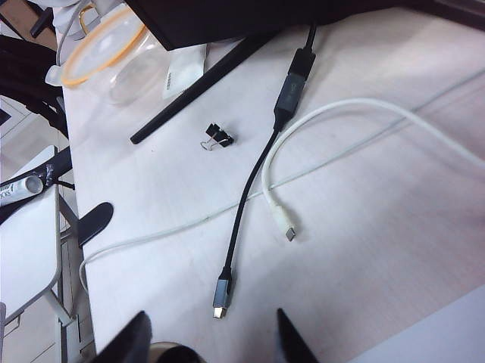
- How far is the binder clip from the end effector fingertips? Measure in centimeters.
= 26.5
